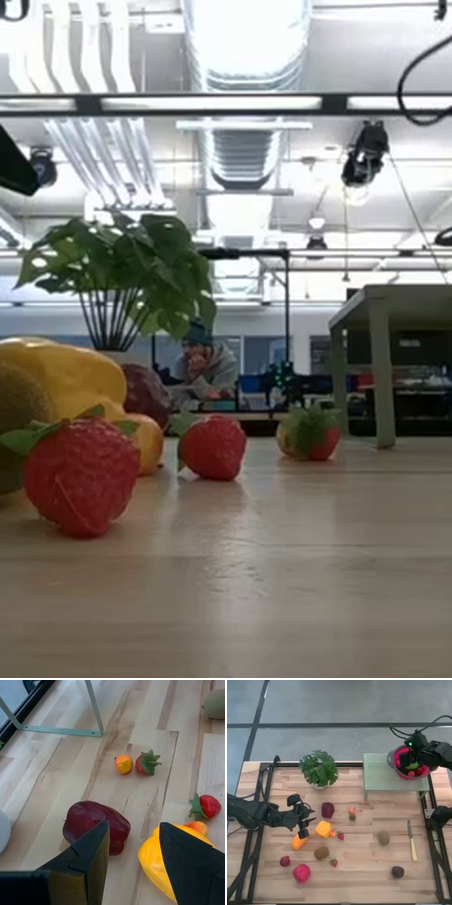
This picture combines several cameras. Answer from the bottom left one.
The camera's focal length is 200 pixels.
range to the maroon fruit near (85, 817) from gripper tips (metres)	0.14
